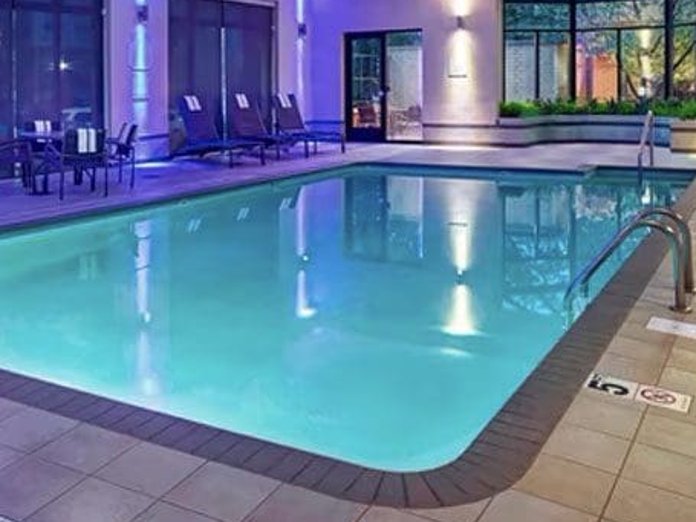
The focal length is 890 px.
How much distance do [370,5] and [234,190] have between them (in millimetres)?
7339

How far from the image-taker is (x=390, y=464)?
3573 millimetres

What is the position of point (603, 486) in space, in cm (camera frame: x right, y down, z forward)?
(76, 67, 276)

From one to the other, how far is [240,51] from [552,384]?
1245cm

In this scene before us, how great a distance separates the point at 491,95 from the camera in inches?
623

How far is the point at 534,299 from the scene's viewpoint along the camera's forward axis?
5961 millimetres

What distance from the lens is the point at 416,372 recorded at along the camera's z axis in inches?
180

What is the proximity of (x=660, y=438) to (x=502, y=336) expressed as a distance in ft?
6.69

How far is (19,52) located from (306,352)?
25.6 ft

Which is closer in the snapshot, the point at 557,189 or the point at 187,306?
the point at 187,306

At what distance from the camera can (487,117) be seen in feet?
52.4

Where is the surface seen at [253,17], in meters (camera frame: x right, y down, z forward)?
(-1.68, -4.29, 15.34)

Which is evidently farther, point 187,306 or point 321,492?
point 187,306

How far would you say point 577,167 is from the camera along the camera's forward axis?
12309 millimetres

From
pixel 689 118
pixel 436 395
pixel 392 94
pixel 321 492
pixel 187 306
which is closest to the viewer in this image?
pixel 321 492

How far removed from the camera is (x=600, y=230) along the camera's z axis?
8461 mm

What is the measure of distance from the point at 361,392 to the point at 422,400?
0.98ft

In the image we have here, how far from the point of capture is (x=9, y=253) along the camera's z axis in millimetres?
7072

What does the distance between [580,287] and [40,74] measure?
802cm

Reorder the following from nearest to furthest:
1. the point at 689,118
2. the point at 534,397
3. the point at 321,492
the point at 321,492
the point at 534,397
the point at 689,118

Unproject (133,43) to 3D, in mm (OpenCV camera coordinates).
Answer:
(-3072, -3113, 12351)

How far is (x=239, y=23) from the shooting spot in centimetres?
1500

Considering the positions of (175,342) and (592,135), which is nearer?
(175,342)
